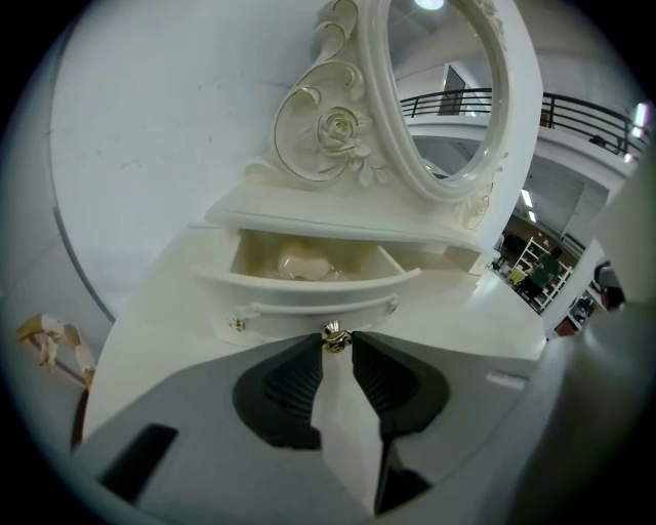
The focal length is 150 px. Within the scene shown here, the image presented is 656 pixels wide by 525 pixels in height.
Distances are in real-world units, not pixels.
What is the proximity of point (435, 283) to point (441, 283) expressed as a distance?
23 mm

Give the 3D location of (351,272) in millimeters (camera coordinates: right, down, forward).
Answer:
(26, 14, 202)

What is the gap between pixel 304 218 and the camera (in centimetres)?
13.6

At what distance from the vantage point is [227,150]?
18.2cm

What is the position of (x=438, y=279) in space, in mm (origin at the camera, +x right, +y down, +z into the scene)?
(245, 41, 313)

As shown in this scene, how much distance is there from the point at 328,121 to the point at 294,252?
18.7 cm

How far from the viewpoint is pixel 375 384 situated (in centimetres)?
7.4

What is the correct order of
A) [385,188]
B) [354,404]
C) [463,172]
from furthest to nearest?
[463,172]
[385,188]
[354,404]

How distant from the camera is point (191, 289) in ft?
0.468

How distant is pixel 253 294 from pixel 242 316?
0.019 m

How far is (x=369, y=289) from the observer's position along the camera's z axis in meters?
0.114

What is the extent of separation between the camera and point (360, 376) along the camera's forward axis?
3.49 inches

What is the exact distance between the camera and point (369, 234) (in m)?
0.159

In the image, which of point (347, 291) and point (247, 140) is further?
point (247, 140)

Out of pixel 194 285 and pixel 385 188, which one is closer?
pixel 194 285

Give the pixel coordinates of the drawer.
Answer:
(306, 279)

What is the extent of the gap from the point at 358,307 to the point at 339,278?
0.083 m

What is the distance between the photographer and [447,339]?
17.3cm
